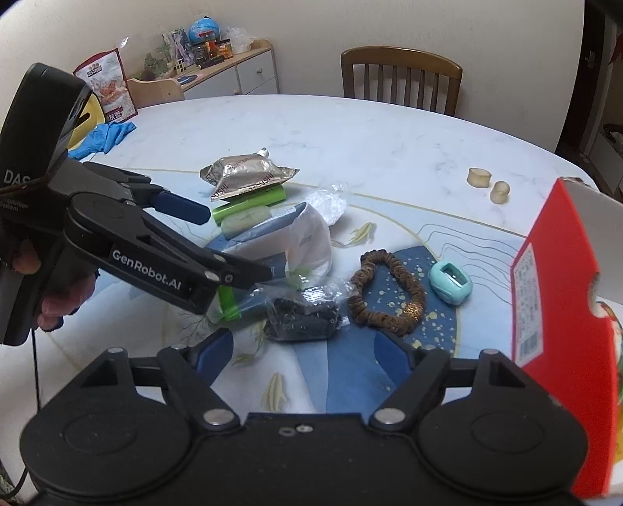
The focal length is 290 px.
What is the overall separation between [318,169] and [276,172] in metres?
0.071

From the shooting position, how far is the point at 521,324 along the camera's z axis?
0.586ft

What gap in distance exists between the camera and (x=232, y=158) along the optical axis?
0.986 ft

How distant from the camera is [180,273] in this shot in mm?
124

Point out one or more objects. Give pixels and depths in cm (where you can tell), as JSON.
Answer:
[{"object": "brown bead bracelet", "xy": [387, 291]}, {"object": "teal sharpener", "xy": [451, 283], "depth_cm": 20.7}]

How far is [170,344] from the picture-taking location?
21.6 centimetres

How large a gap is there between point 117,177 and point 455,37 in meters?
1.172

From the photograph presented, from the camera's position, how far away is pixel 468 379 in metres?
0.077

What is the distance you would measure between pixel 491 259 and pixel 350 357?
17.0 cm

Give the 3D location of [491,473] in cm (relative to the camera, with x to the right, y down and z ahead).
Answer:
(3.4, 3.8, 3.4)

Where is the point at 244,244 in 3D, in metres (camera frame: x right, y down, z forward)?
(-0.041, -0.015, 0.191)

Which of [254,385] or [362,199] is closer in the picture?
[254,385]

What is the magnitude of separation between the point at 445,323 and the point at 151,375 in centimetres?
20.5

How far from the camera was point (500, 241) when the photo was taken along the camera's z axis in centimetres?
25.3

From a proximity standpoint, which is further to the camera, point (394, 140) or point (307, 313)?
point (394, 140)

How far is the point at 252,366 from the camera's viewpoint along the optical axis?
20.1 centimetres

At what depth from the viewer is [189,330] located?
0.223 meters

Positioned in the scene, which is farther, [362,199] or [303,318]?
[362,199]
